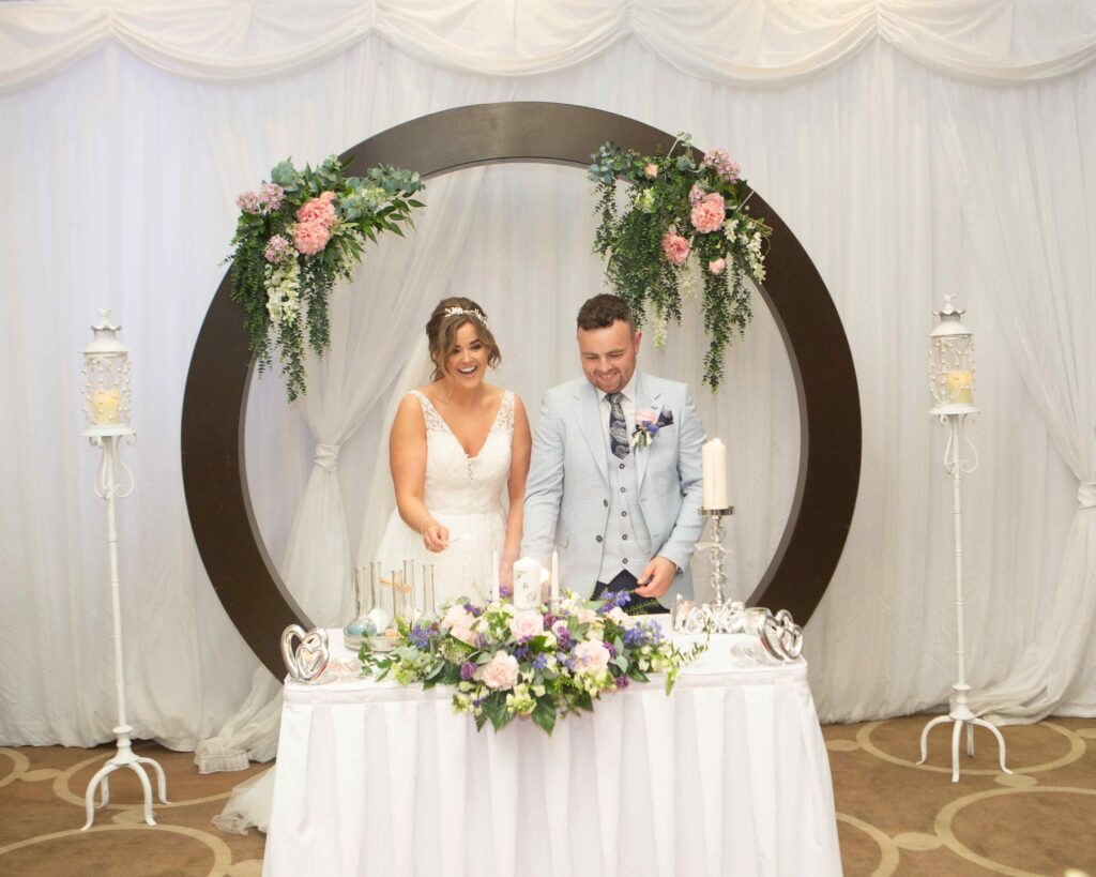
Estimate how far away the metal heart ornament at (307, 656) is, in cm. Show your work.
Edges: (298, 624), (299, 682)
True span ~ 12.9 cm
Apparent span = sqrt((299 - 298)**2 + (682 - 624)**2) = 58 px
Focal length ~ 1140 px
Depth = focal length * true span / apparent span = 1140 * 12.9 / 58 = 253.6 cm
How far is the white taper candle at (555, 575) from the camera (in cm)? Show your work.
Edges: (555, 550), (554, 602)
True span ~ 12.0 cm
Apparent span = sqrt((555 - 554)**2 + (602 - 550)**2) = 52 px
Depth = focal length * true span / apparent span = 1140 * 12.0 / 52 = 263.1 cm
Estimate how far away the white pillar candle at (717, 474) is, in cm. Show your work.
Edges: (712, 438), (716, 511)
True span ~ 17.7 cm
Apparent span = sqrt((716 - 712)**2 + (511 - 438)**2) = 73 px
Depth = focal length * true span / apparent span = 1140 * 17.7 / 73 = 276.4 cm
